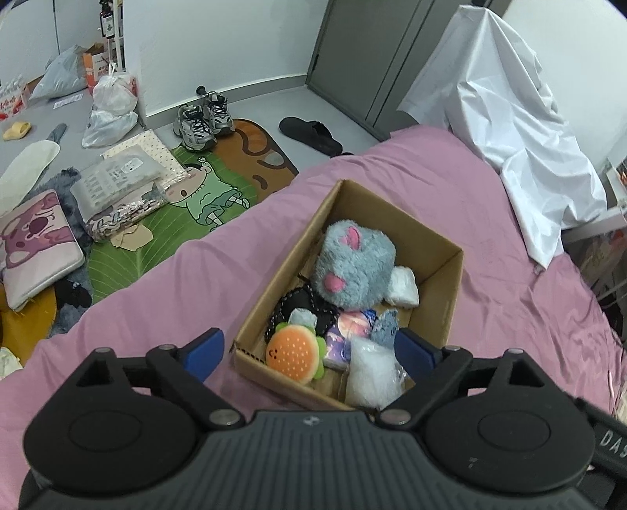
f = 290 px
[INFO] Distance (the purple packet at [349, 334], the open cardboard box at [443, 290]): 4.2 inches
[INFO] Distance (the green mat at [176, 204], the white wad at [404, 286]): 30.9 inches
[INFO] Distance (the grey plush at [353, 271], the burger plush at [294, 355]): 3.5 inches
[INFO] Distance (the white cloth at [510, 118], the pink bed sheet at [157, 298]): 34.3 inches
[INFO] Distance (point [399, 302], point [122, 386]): 11.3 inches
